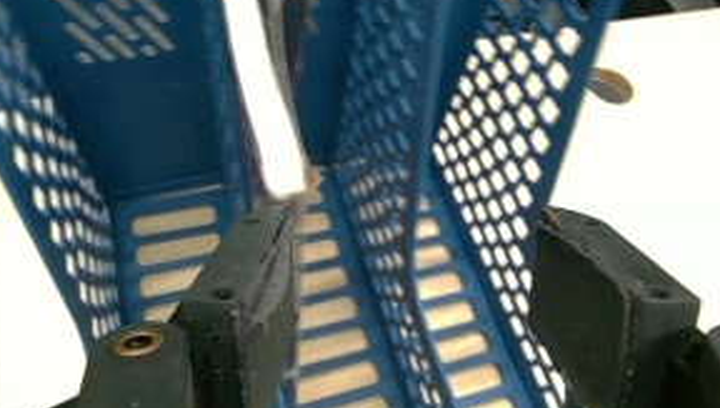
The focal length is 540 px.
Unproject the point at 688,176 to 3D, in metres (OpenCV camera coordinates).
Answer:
(0.303, -0.025, 0.492)

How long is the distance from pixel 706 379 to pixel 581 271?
2.5 centimetres

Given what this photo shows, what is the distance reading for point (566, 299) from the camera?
9.1cm

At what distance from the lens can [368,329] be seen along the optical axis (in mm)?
374

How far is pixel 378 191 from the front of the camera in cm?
32.7

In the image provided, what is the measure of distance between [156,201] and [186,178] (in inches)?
1.09

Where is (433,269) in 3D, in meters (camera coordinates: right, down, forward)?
(0.056, 0.049, 0.406)

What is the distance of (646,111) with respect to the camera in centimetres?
53.1

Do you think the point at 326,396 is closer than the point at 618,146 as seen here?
Yes

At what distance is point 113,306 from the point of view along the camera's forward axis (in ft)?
1.086

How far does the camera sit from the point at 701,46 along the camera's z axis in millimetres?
600

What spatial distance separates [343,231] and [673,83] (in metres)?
0.397

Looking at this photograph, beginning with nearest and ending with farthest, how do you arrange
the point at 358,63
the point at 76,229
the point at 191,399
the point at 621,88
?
the point at 191,399, the point at 76,229, the point at 358,63, the point at 621,88

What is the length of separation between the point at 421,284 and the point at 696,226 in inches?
10.14

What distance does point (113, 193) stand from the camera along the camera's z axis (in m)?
0.393

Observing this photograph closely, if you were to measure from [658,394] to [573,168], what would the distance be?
434 mm

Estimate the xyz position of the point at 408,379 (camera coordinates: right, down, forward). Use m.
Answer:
(0.031, 0.110, 0.337)

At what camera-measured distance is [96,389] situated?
60 mm

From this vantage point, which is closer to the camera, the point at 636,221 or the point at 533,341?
the point at 533,341

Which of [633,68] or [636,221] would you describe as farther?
[633,68]

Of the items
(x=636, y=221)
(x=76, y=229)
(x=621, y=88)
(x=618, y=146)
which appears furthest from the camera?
(x=621, y=88)

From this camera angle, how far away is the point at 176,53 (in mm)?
308

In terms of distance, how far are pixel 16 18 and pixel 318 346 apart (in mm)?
249
